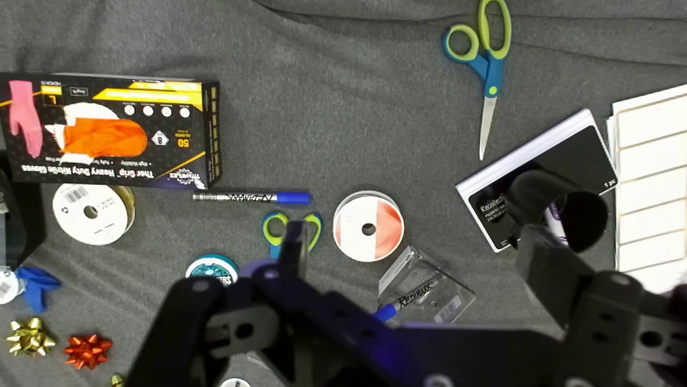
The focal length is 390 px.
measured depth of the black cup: 48.3cm.
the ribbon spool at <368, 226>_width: 10.1cm.
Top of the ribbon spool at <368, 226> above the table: 2.5cm.
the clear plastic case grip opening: 11.9cm.
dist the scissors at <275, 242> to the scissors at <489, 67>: 37.9cm.
